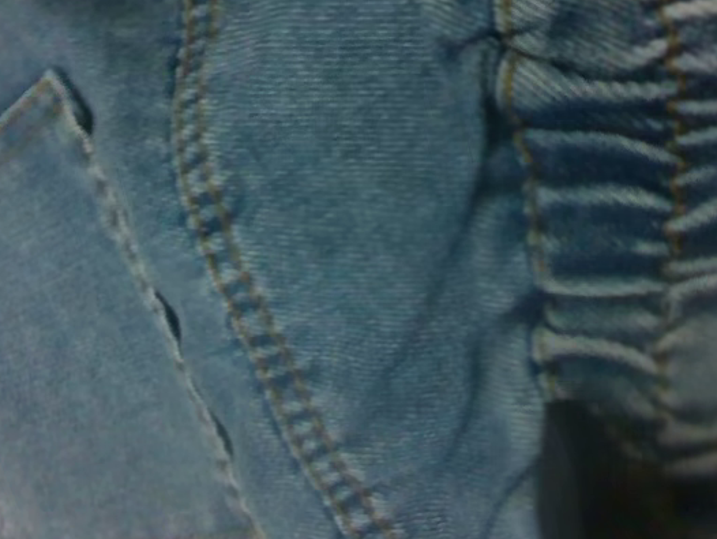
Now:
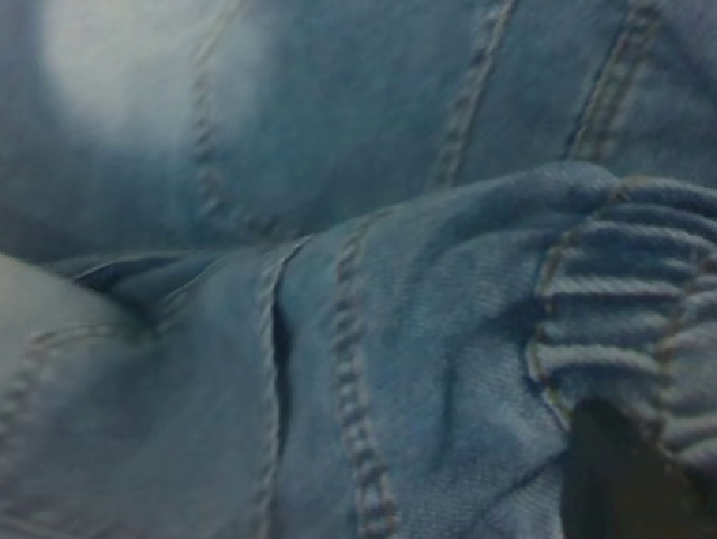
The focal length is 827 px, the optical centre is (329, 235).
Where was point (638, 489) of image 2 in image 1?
on the gripper
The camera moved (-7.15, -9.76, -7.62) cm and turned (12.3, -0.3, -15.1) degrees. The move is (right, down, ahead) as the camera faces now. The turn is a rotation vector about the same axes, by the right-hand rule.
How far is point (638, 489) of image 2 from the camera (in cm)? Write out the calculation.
Same point in image 1: it moves with the camera, so can't triangulate
Depth ≈ 9.6 cm
